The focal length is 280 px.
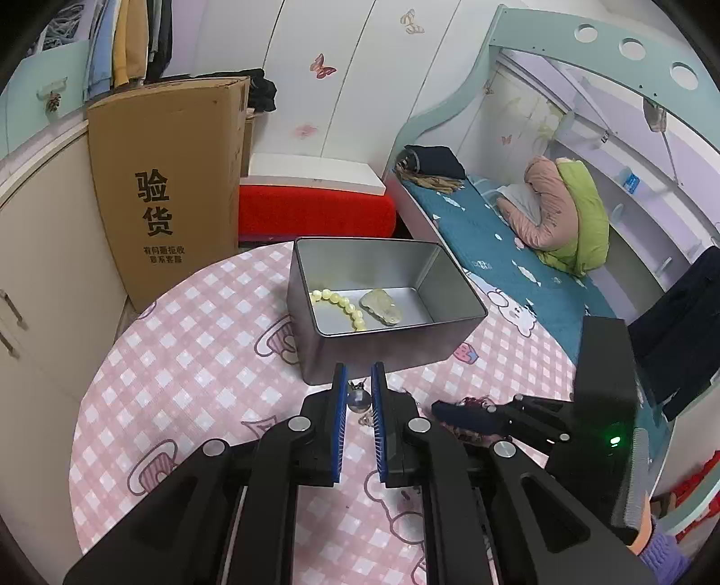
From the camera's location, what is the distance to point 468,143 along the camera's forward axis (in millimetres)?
1441

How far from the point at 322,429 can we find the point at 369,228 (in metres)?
1.35

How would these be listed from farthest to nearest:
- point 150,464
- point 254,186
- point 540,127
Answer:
point 540,127
point 254,186
point 150,464

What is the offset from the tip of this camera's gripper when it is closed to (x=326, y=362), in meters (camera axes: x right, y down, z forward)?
(-0.023, 0.006, 0.051)

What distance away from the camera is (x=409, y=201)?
1.27 m

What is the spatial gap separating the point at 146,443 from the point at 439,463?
0.19 meters

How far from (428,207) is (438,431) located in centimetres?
123.2

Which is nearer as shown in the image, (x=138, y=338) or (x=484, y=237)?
(x=138, y=338)

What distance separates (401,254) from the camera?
0.26m

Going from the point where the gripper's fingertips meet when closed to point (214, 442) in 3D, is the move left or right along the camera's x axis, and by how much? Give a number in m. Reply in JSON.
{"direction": "left", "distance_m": 0.044}

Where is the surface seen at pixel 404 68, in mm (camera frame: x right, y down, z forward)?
(219, -1182, 1031)

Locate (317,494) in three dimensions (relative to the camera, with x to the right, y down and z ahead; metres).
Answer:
(-0.029, 0.129, 0.152)

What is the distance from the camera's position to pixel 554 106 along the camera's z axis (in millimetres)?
1225

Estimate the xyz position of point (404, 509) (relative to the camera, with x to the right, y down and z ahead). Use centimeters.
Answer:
(3.1, 14.8, 15.7)

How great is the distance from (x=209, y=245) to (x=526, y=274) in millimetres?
1242

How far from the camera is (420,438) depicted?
7.3 centimetres

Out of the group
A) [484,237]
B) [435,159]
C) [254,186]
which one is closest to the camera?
[254,186]

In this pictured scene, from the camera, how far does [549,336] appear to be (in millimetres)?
335

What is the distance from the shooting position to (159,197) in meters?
0.60

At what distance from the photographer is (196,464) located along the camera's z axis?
5.7 cm

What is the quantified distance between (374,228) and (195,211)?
2.944 feet

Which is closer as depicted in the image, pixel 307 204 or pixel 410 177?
pixel 307 204

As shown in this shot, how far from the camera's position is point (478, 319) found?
0.685 feet

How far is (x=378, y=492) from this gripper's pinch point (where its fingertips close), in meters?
0.10

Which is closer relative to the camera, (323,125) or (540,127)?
(323,125)

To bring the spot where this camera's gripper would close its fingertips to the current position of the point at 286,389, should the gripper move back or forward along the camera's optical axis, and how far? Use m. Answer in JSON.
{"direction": "forward", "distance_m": 0.067}

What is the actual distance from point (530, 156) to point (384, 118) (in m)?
1.15
